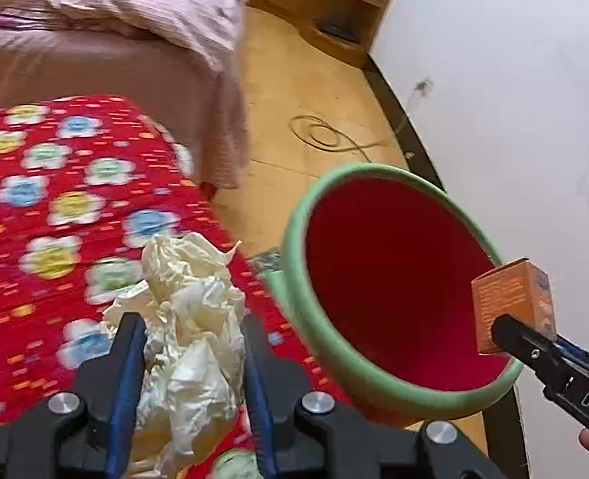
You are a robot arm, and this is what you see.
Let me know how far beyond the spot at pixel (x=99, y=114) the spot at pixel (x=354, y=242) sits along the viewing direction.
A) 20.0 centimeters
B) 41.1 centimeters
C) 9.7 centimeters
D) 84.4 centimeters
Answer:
C
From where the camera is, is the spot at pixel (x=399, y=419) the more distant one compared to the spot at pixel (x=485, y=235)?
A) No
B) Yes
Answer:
A
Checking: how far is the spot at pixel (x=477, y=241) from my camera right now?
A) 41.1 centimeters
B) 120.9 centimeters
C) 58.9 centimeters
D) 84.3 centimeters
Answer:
A
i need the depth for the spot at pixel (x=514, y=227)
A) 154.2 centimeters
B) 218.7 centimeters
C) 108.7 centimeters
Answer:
C
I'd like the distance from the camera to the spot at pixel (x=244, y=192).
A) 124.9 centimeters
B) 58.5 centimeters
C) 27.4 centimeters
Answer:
A
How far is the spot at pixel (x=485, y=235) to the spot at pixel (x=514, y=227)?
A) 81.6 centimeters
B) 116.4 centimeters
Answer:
A
